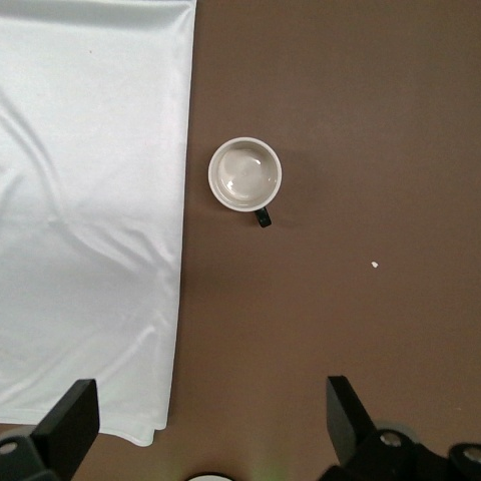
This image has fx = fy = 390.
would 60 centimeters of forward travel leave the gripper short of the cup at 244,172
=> No
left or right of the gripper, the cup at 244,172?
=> Right
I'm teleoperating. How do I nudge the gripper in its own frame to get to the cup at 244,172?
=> Right: 2.3 centimeters; up: 11.4 centimeters; forward: 43.3 centimeters
